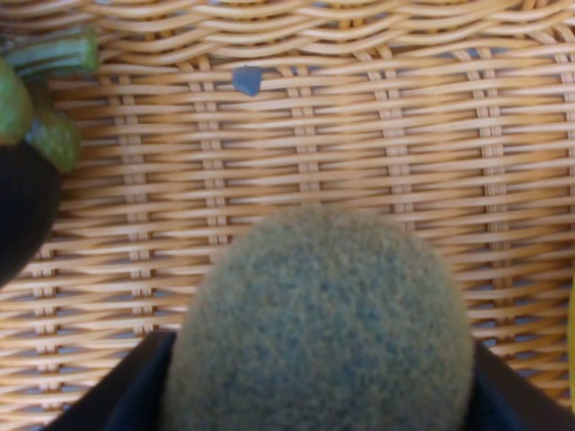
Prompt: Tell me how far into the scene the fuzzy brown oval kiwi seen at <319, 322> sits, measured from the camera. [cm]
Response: About 10 cm

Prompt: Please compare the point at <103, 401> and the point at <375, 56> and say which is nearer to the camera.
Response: The point at <103, 401>

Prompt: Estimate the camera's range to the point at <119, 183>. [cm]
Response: About 18 cm

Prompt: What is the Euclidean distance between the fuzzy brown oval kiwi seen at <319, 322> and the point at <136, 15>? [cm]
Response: About 12 cm

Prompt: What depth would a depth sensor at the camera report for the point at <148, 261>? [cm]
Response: About 18 cm

